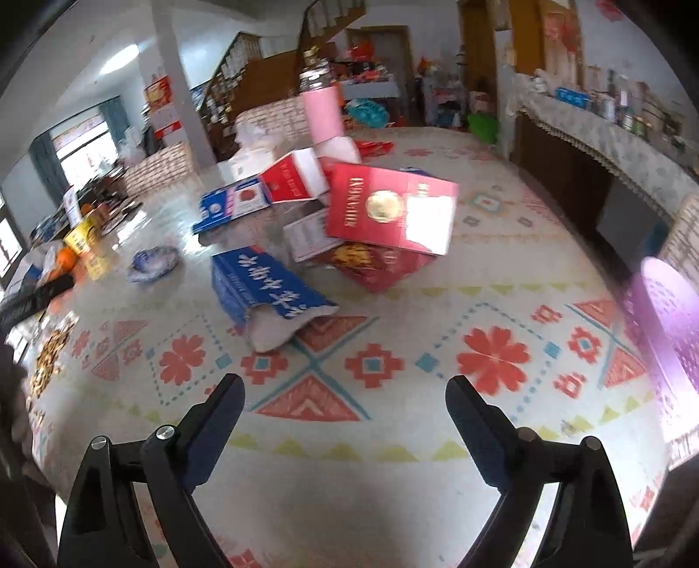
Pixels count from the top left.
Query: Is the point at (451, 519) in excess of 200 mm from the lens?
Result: nope
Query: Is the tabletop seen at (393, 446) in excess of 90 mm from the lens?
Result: yep
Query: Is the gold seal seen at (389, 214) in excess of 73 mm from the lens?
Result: yep
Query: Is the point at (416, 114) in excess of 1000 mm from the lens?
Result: yep
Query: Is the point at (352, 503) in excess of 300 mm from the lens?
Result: nope
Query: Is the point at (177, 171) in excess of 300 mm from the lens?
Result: yep
